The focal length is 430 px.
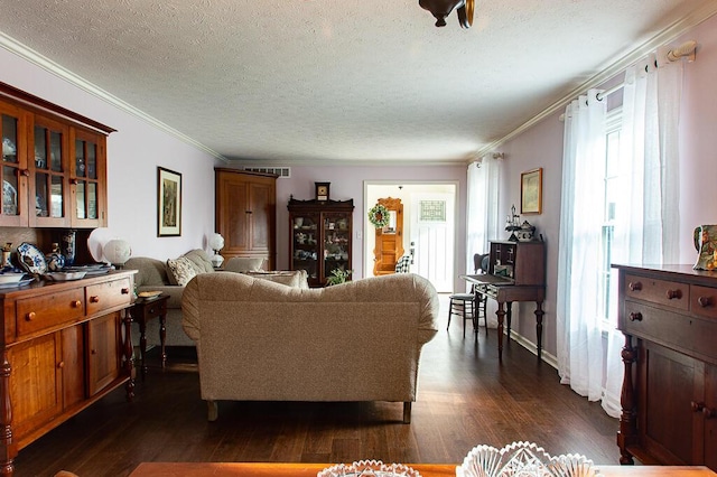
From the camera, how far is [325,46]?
2.82 metres

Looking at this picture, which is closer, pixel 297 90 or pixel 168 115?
pixel 297 90

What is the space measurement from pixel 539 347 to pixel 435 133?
274cm

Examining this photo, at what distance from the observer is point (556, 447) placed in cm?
249

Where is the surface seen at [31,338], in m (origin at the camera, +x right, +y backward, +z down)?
(-1.64, -2.16, 0.50)

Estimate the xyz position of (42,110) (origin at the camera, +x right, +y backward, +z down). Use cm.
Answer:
(-183, -250, -74)

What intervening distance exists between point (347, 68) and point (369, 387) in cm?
226

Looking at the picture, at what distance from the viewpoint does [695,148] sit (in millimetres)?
2393

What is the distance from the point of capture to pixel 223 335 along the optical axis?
265cm

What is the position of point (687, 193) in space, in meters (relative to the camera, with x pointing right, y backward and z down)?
(1.86, -2.44, -0.26)

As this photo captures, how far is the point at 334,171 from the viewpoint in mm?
7633

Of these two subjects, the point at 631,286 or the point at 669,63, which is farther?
the point at 669,63

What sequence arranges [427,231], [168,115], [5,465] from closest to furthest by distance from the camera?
1. [5,465]
2. [168,115]
3. [427,231]

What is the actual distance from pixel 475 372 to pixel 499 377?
22 cm

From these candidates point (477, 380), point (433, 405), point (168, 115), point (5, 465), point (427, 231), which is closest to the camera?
point (5, 465)

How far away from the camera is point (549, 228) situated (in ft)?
13.9

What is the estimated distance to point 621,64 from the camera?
9.91ft

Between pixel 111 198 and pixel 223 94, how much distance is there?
4.63 ft

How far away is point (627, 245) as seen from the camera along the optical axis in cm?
281

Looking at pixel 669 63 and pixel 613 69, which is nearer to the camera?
pixel 669 63

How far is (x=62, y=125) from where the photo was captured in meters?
2.67

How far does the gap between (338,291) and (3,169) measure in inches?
75.4

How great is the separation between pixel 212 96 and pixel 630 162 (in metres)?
3.38
